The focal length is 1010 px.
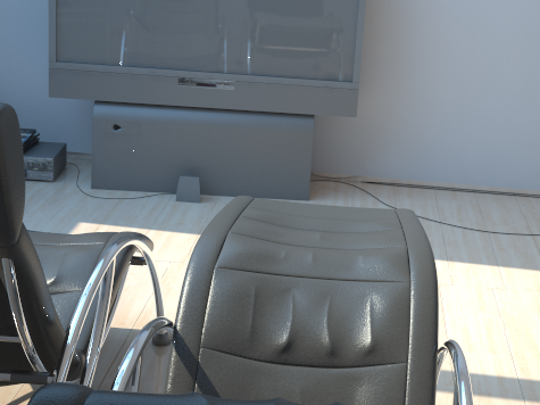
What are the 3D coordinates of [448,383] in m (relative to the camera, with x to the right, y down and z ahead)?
(0.66, 0.67, 3.70)

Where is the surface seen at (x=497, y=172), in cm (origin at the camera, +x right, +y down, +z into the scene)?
(140, -18, 609)

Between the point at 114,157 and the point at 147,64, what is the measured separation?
55 cm

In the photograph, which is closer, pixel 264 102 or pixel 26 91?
pixel 264 102

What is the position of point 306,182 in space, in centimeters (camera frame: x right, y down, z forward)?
(21, -11, 575)

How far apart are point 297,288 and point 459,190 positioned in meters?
3.46

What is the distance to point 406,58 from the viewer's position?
5.95 m

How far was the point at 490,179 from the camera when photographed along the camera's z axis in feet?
20.1

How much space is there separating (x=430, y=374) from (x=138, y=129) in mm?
3351

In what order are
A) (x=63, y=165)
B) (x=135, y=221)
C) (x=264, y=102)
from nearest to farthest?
(x=135, y=221)
(x=264, y=102)
(x=63, y=165)

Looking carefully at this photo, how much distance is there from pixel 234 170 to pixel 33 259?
3.37m

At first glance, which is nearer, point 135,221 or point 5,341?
point 5,341

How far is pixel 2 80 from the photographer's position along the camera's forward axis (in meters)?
6.25

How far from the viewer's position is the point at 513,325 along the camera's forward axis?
4226mm

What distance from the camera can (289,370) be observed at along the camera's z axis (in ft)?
8.89

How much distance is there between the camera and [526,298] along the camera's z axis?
452 centimetres

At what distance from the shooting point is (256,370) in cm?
271

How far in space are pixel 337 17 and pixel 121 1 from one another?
3.81ft

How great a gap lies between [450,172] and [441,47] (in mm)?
777

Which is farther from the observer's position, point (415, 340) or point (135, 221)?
point (135, 221)

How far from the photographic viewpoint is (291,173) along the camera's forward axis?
5.73 meters

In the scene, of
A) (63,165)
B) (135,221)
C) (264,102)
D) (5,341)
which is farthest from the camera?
(63,165)

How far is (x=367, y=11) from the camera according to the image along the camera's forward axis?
19.3ft
